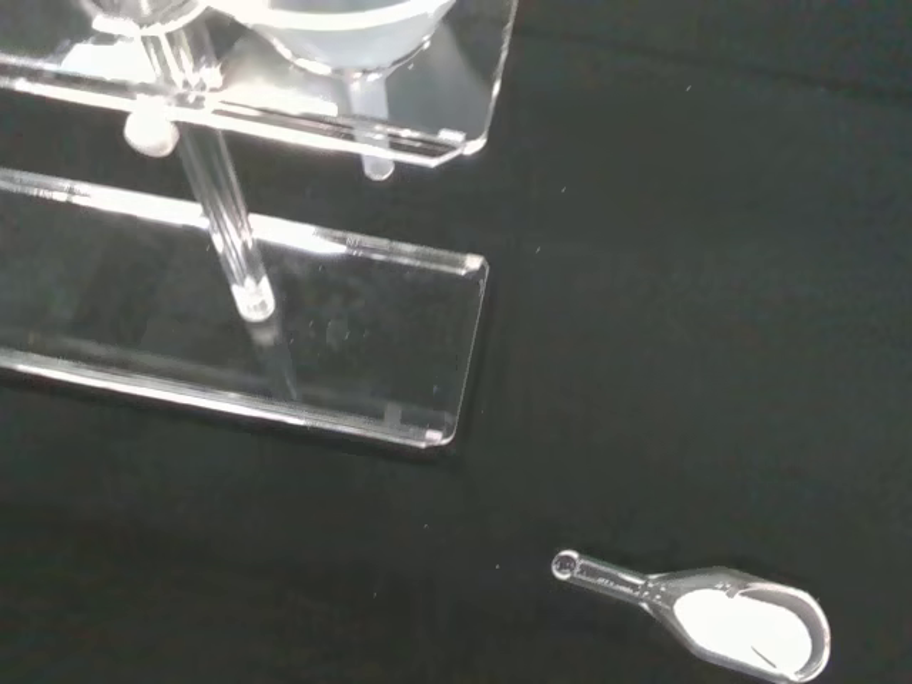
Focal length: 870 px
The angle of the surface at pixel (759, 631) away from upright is 79°.
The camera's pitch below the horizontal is 62°.
